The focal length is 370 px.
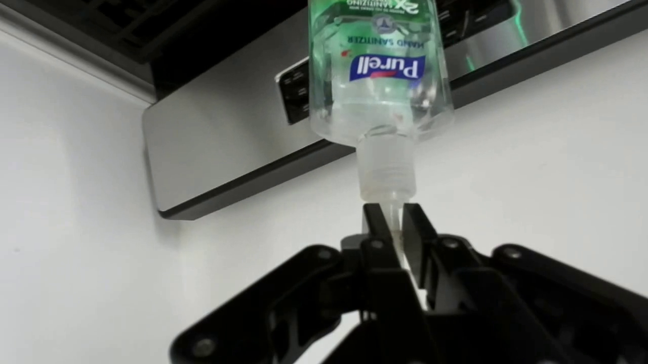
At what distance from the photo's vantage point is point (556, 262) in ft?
0.379

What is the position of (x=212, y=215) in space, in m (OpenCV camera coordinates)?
(-0.187, 0.052, 0.616)

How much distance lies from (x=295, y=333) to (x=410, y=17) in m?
0.153

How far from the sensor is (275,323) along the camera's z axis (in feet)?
0.308

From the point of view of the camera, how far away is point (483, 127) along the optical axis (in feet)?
1.445

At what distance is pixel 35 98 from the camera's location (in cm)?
52.7

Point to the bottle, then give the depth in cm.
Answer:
[380, 96], 17.7 cm

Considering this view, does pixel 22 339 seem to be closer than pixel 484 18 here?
No

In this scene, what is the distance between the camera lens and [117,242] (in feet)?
1.806

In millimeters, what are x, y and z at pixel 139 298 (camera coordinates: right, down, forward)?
(-274, 169, 548)

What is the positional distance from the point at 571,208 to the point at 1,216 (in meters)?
0.646

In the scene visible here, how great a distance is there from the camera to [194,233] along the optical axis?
2.053 ft

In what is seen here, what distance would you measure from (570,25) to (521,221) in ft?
0.658

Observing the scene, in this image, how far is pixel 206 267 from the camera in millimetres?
605

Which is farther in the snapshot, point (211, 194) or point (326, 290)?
point (211, 194)

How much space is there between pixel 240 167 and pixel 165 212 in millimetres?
146

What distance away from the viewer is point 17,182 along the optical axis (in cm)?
47.0

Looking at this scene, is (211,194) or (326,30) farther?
(211,194)
